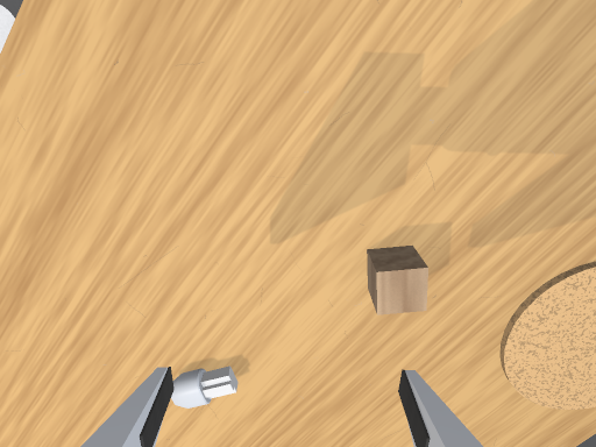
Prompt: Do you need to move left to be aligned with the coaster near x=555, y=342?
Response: No.

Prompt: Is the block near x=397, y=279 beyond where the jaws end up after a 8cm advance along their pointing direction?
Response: No.

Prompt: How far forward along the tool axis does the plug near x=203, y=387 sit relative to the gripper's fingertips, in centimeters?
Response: 4.4cm.

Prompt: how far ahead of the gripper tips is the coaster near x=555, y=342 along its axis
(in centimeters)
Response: 5.1cm.

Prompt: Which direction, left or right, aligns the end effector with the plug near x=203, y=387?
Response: Left.

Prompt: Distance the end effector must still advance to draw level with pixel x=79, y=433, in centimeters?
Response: 5.3cm.

